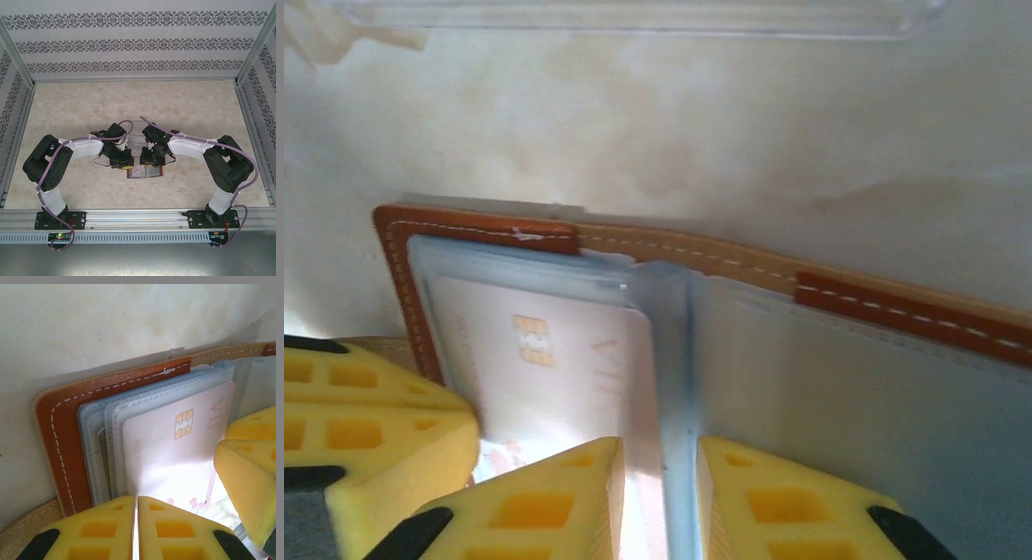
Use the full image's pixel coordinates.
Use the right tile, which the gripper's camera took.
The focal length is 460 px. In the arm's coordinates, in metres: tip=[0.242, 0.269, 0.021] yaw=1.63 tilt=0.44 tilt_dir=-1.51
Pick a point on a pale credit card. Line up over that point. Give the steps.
Pale credit card: pixel (565, 363)
Where the gripper would land: (661, 458)
Offset right in the image ≈ -0.021 m
Offset up in the image ≈ 0.017 m
Image right, in the arm's axes = (cos(yaw), sin(yaw)) = (cos(1.63), sin(1.63)) = (-0.059, 0.998)
Image up, in the arm's axes = (-sin(yaw), cos(yaw)) = (-0.998, -0.059)
Move = offset right * image right + offset up * image up = -0.021 * (-0.059, 0.998) + 0.017 * (-0.998, -0.059) = (-0.016, -0.022) m
Target = tip + move = (0.242, 0.269) + (-0.016, -0.022) = (0.226, 0.247) m
Distance to move = sqrt((-0.016)^2 + (-0.022)^2) = 0.027 m
Lined up before the move (within 0.02 m)? 0.027 >= 0.02, so no
